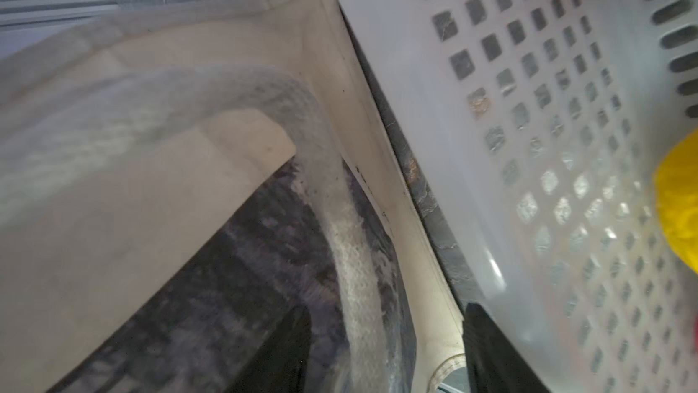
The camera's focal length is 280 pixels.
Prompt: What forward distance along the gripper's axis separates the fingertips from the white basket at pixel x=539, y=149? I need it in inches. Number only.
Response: 0.6

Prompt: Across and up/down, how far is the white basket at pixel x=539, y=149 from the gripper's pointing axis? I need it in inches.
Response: 1.9 to the right and 2.0 up

